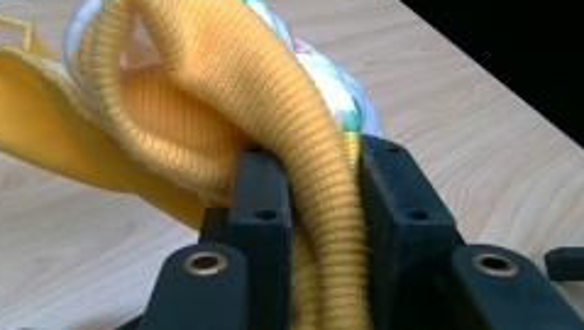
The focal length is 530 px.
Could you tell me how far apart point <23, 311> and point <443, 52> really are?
approx. 421 mm
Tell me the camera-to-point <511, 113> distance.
approx. 476 mm
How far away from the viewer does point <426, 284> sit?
approx. 78 mm
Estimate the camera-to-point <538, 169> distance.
approx. 433 mm
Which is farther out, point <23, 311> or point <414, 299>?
point <23, 311>
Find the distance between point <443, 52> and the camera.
approx. 515 mm
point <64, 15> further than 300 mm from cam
yes
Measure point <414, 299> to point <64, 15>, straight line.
approx. 401 mm
